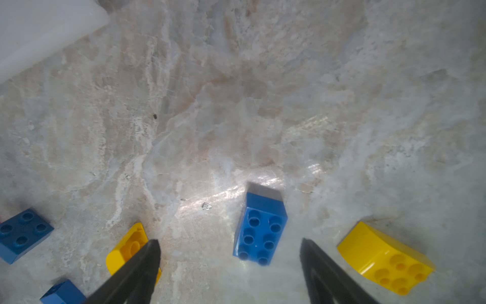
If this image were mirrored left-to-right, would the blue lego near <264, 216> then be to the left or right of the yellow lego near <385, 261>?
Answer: Right
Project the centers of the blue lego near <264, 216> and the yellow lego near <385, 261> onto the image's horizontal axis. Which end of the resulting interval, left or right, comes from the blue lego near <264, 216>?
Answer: Left
